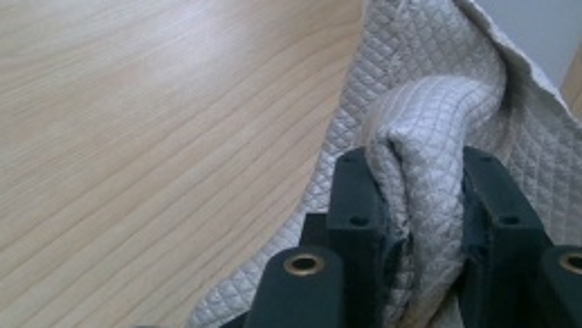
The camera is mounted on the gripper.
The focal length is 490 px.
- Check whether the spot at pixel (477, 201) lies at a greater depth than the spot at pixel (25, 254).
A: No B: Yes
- A
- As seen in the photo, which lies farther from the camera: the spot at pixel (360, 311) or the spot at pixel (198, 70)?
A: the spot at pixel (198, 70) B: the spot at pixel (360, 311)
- A
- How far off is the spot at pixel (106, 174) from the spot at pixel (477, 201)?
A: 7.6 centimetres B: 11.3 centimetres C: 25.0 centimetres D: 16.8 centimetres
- D
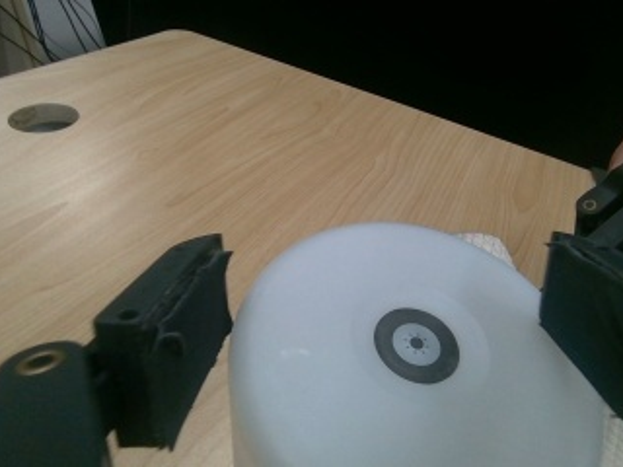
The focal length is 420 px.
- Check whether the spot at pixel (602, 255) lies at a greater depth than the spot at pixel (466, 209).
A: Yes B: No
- B
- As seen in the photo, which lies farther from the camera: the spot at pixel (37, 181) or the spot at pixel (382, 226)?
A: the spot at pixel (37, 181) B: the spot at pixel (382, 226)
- A
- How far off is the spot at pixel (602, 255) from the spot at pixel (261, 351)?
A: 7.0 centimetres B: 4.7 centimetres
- A
